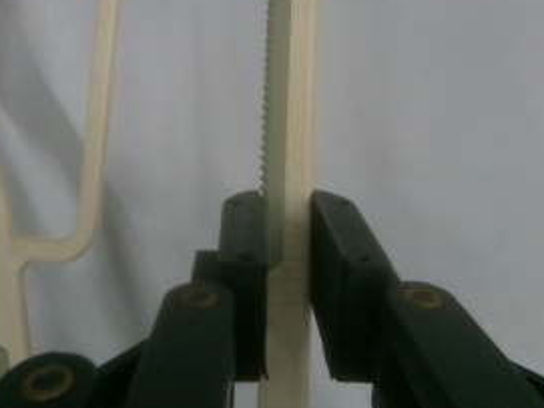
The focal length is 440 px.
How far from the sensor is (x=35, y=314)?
0.501ft

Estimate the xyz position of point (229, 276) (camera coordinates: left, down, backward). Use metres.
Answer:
(0.007, 0.012, -0.073)

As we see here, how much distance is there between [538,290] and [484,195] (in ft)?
0.135

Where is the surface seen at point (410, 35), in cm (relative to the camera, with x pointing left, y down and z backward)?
(-5.0, -6.1, -16.1)

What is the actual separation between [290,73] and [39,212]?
0.371 ft

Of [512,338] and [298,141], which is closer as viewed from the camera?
[298,141]

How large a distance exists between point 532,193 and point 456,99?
45 mm

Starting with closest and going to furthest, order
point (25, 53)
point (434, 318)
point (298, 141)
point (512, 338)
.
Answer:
point (434, 318), point (298, 141), point (25, 53), point (512, 338)

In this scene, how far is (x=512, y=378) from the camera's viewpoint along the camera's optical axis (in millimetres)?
54

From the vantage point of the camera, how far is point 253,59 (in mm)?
156

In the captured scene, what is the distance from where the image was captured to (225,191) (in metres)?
0.157

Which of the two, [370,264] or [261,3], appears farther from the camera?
[261,3]

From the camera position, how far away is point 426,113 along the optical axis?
163mm

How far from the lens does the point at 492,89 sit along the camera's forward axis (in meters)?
0.165

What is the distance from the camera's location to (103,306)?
0.155 m

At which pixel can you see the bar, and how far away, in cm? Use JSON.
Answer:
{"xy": [292, 107], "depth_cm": 8.6}

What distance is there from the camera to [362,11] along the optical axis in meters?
0.159

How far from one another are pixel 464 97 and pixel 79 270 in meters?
0.154
